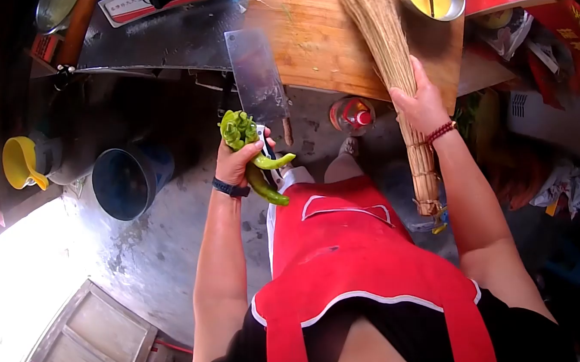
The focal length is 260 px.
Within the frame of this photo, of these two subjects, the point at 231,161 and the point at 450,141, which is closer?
the point at 450,141

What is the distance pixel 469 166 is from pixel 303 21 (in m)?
0.395

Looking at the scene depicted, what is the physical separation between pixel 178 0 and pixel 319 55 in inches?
12.16

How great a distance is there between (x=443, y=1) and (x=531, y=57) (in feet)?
1.809

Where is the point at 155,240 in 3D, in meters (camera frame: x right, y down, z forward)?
(-0.789, 0.335, 1.360)

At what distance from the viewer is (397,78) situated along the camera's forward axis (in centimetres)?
39.1

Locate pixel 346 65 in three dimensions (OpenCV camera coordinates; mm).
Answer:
(104, -226, 470)

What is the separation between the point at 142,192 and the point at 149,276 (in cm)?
65.3

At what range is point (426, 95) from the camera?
0.354 m

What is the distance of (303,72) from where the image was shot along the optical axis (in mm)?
474

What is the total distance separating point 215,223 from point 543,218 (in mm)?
2378

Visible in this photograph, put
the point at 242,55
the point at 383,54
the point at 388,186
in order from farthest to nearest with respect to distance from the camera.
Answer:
the point at 388,186, the point at 242,55, the point at 383,54

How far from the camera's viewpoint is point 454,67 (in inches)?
18.18

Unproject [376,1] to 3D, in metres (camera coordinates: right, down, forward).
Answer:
(0.145, -0.331, 0.383)

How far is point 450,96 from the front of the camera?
0.480 m

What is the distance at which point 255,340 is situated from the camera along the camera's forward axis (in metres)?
0.219

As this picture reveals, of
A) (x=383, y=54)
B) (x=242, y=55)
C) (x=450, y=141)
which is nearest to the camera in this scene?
(x=450, y=141)

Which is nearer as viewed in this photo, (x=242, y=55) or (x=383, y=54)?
(x=383, y=54)

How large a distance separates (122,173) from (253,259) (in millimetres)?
860

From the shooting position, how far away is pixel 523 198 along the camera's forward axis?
1.217 m

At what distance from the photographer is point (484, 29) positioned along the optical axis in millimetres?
516

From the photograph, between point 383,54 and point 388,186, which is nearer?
point 383,54

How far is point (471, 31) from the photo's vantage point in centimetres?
55.5
